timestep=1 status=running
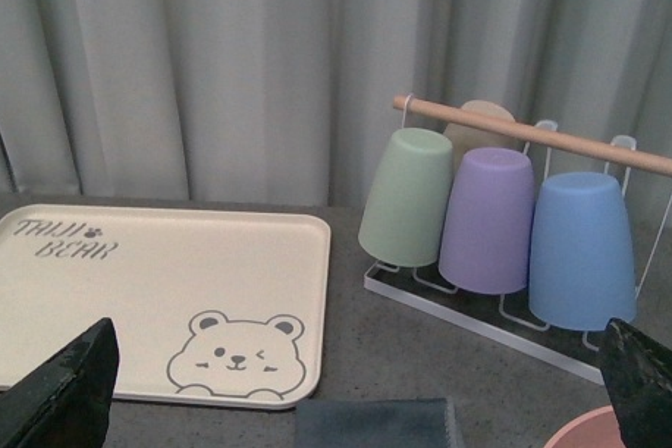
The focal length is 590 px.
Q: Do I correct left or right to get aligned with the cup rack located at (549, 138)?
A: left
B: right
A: B
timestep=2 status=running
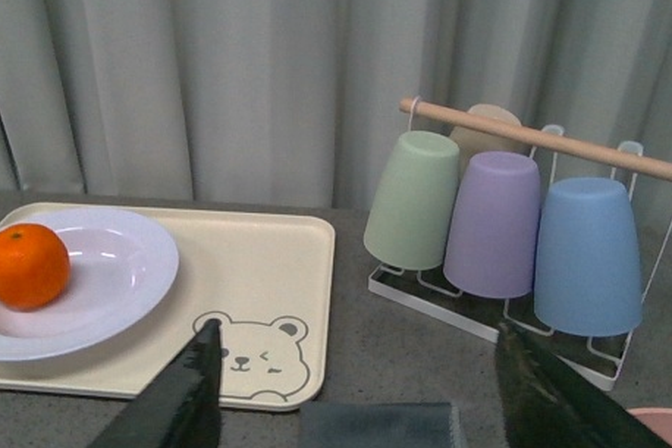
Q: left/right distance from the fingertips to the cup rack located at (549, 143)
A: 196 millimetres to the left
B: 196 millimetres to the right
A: B
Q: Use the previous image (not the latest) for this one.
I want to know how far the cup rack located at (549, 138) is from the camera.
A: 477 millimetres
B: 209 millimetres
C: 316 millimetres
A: A
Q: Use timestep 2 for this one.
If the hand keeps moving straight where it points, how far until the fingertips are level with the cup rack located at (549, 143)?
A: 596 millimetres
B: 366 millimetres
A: B
